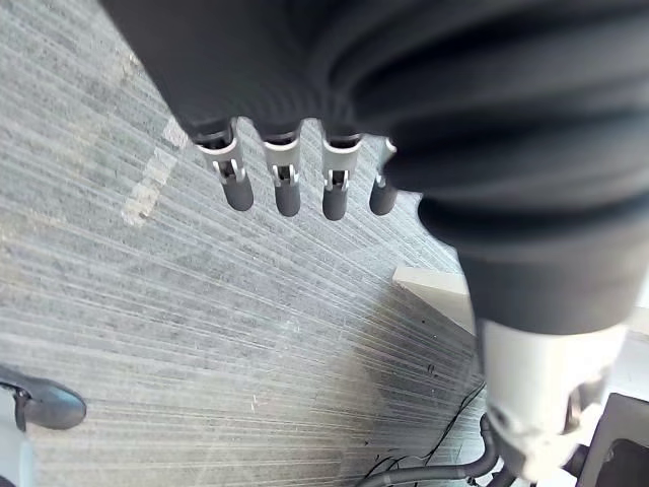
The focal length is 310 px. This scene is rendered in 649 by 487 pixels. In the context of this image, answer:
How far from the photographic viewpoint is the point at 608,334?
0.07 meters

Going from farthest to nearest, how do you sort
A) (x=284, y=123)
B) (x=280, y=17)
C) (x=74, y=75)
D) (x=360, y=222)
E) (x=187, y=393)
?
(x=360, y=222)
(x=187, y=393)
(x=74, y=75)
(x=284, y=123)
(x=280, y=17)

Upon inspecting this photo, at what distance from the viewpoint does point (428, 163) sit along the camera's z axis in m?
0.06

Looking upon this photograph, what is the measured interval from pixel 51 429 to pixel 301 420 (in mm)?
572

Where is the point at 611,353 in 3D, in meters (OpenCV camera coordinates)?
(0.075, 0.027, 0.083)

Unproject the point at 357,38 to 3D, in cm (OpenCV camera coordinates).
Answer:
(0.4, -3.8, 5.4)

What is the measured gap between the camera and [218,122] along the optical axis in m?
0.11

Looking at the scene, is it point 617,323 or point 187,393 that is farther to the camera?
point 187,393

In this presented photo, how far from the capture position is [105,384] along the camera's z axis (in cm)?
56.5

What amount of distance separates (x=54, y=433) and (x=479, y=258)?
75.7cm

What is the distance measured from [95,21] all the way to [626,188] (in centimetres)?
72.2

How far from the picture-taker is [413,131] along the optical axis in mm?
63

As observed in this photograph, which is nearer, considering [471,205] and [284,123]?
[471,205]

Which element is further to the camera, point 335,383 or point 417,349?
point 417,349

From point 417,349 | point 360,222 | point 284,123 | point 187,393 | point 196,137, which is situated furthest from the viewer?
point 417,349

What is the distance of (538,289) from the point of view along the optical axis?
0.07 m

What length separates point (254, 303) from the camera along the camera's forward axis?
2.432 ft

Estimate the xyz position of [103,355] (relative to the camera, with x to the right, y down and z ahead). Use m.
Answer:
(-0.421, 0.189, 0.557)

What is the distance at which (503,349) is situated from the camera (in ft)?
0.29

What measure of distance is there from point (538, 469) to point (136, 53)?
0.659 feet

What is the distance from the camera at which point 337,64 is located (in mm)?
63

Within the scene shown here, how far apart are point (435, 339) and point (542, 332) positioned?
1.36 meters

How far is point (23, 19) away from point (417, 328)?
4.254ft
